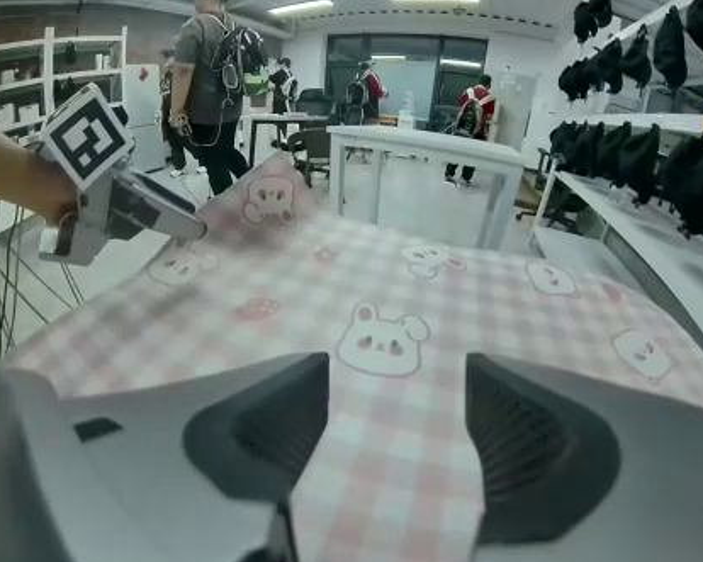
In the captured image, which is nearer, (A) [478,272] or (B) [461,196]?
(A) [478,272]

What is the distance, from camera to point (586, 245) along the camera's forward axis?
1.333 meters

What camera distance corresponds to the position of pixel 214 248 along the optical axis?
1.100 ft

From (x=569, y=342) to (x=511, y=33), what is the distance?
5024 mm

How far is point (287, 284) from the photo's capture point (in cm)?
29.2

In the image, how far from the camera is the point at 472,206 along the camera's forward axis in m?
2.354

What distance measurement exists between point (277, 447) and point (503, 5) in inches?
187.91

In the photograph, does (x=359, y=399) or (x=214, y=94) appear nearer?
(x=359, y=399)

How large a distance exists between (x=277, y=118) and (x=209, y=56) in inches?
33.58

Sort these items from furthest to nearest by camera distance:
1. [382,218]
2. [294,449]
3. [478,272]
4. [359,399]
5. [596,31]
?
[382,218]
[596,31]
[478,272]
[359,399]
[294,449]

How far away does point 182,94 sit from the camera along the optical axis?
1124mm

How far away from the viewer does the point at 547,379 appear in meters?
0.063

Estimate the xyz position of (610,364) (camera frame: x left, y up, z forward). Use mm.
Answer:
(-250, -98, 178)

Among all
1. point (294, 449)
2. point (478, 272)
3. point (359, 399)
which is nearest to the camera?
point (294, 449)

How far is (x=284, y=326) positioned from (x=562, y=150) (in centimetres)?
165.2

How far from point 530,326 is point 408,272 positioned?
15.5 cm

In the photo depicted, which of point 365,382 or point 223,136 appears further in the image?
point 223,136

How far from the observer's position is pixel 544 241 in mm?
1397

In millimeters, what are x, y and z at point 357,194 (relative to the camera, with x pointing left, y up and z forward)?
(-46, 872, 2498)

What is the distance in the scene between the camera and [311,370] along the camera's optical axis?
9.9 centimetres

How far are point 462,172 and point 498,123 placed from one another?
1.281m

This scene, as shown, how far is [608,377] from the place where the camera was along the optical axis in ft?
0.550

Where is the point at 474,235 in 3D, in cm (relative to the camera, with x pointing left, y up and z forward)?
(-96.4, 34.3, 183.6)
